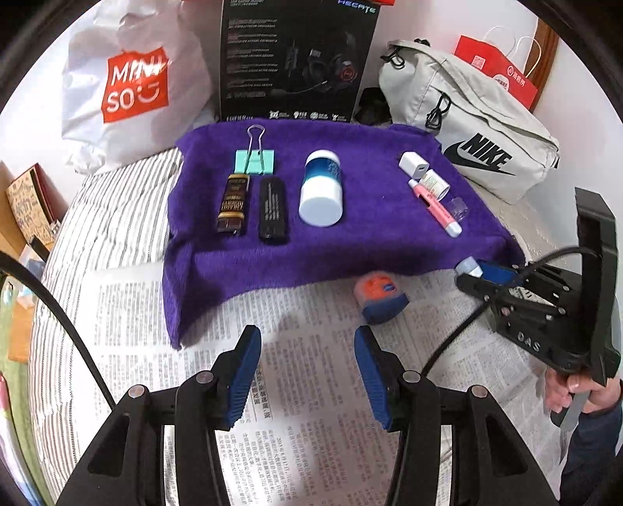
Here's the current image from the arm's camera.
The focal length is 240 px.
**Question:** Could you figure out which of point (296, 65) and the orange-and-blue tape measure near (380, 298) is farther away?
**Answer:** Point (296, 65)

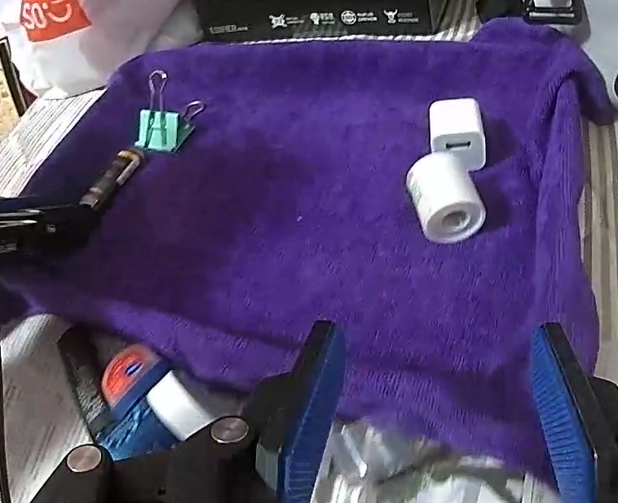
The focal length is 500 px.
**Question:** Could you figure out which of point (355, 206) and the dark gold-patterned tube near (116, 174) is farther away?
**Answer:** The dark gold-patterned tube near (116, 174)

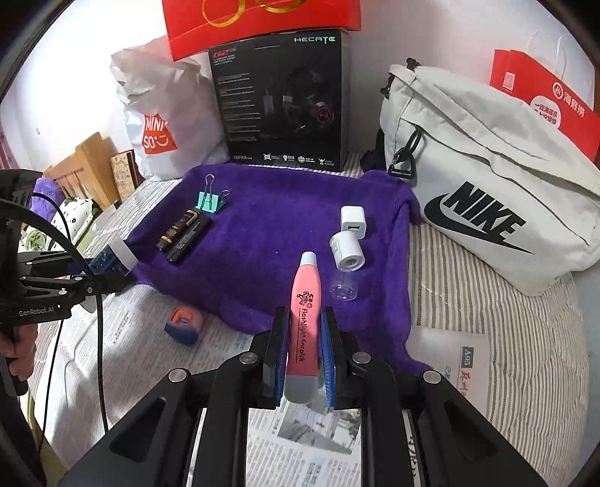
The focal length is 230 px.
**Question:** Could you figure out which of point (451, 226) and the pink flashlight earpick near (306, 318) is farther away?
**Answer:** Point (451, 226)

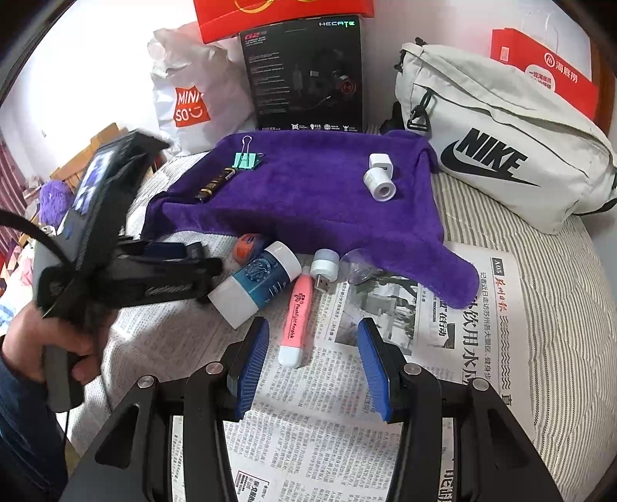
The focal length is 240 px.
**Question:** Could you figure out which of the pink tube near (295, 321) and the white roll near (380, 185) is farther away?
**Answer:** The white roll

